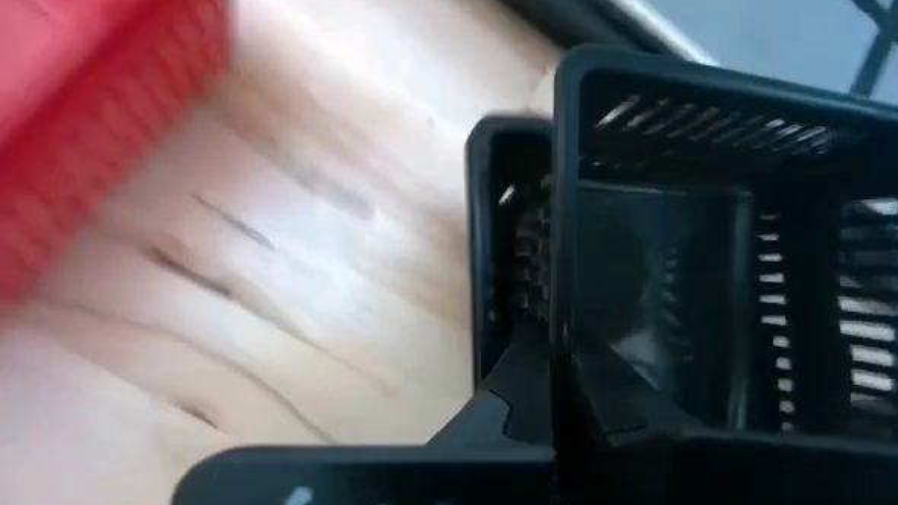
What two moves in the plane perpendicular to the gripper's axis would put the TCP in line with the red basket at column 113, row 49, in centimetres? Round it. 9 centimetres to the left, then 6 centimetres up
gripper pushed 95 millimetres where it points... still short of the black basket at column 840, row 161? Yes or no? no
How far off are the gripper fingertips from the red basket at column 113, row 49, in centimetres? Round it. about 11 centimetres
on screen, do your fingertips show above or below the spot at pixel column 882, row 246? below
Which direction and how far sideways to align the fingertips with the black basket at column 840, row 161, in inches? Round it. 3 inches to the right
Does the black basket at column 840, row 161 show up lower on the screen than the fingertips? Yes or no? no
